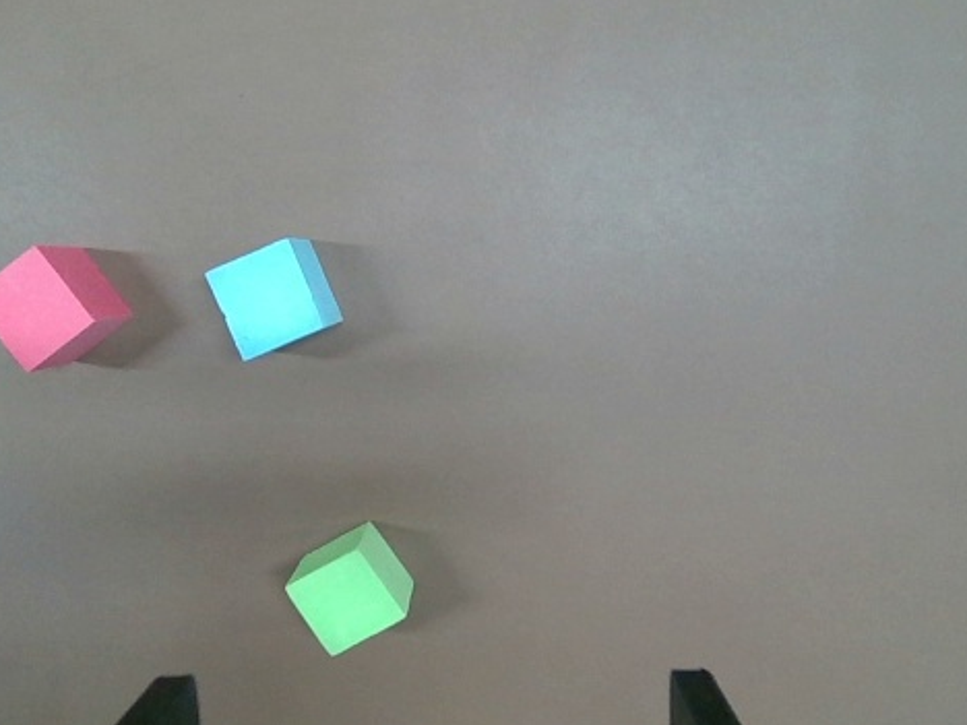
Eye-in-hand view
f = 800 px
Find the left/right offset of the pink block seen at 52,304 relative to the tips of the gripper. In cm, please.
26.4 centimeters to the left
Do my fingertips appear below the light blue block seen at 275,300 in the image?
Yes
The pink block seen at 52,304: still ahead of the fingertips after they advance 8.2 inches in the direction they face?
Yes
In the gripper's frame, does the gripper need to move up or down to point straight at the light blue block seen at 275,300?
Up
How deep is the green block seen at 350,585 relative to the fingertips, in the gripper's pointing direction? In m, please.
0.359 meters
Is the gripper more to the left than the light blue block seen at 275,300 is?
No
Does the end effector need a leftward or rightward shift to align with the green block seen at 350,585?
Left
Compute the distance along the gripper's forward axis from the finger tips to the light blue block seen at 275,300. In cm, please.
35.1 centimeters
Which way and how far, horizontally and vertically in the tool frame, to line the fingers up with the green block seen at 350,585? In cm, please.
7.9 centimeters to the left, 11.1 centimeters down
